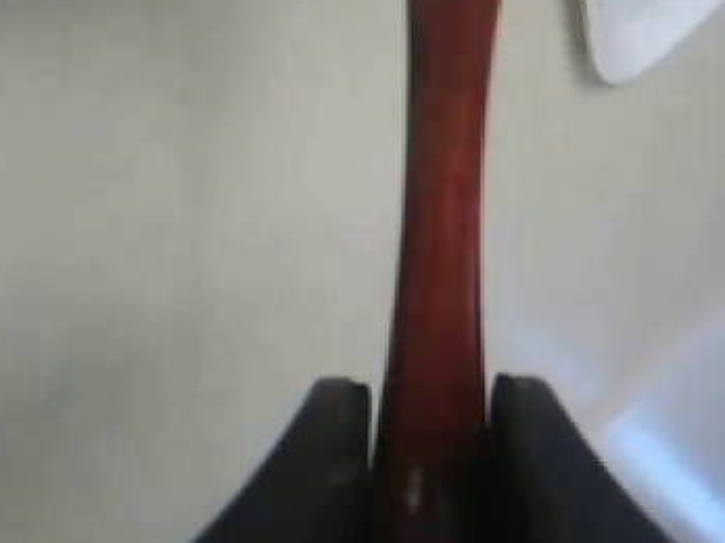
Question: Where along the depth axis is the point at 692,389, counting from the camera? I need it in cm.
Answer: 70.2 cm

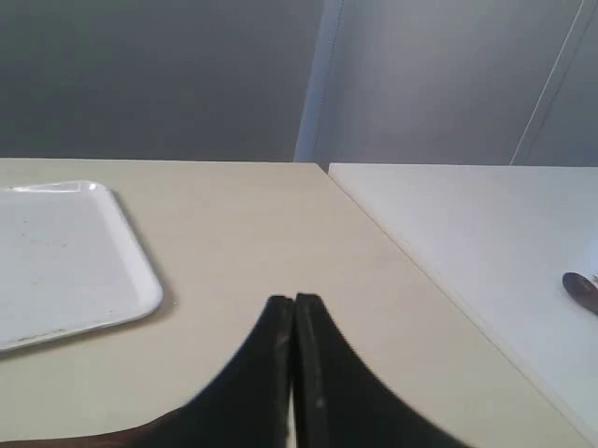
Question: Where along the depth axis is the point at 544,242, counting from the camera? I need it in cm.
Answer: 65.6 cm

